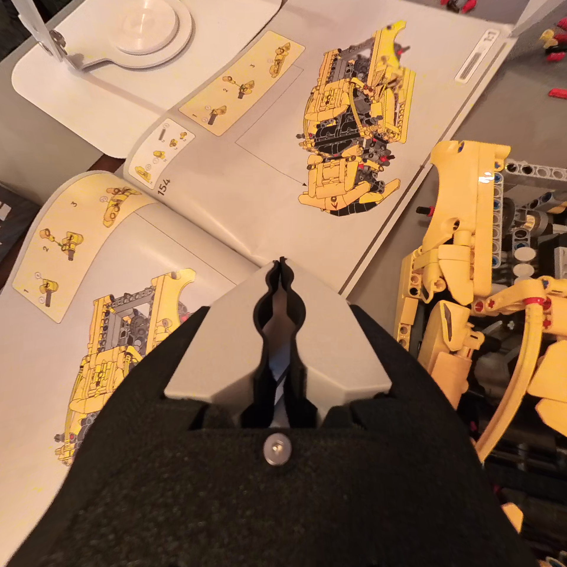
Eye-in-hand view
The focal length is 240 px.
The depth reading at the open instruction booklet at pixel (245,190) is 17.4cm.
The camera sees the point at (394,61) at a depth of 20.1cm.
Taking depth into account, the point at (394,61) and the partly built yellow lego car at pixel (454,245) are 18.7cm apart.
